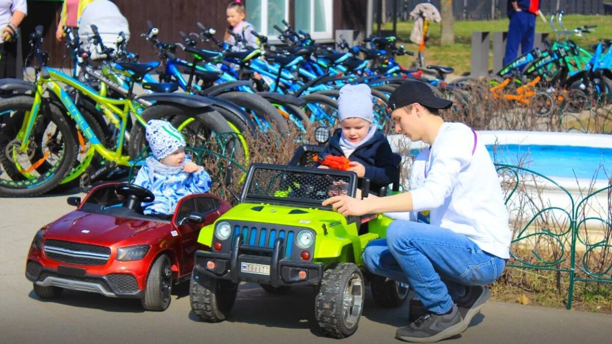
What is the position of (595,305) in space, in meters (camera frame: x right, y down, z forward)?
(1.78, 0.82, 5.58)

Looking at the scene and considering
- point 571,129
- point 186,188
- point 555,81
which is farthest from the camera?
point 555,81

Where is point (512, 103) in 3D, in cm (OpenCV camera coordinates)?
(242, -81, 1062)

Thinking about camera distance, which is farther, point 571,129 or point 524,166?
point 571,129

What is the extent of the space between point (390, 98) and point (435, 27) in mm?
33966

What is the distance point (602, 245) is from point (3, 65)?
270 inches

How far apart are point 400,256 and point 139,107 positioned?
4.12 metres

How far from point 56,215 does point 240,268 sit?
3441 mm

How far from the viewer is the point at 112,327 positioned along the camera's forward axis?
510cm

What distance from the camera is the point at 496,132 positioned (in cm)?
828

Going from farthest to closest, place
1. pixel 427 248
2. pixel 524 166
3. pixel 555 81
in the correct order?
pixel 555 81
pixel 524 166
pixel 427 248

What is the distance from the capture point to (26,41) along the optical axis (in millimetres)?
14859

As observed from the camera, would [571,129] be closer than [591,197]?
No

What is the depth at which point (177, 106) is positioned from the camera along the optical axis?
308 inches

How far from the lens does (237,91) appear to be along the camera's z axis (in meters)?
8.75

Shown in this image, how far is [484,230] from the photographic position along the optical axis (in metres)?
4.74

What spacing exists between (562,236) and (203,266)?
2.59 m

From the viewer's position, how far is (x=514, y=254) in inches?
239

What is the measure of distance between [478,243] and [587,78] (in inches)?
401

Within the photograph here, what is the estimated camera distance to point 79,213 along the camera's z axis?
5.55m

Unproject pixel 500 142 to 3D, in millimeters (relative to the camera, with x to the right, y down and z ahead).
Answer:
(1699, -255, 7938)

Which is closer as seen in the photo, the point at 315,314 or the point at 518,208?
the point at 315,314

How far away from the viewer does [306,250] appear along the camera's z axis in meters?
4.65
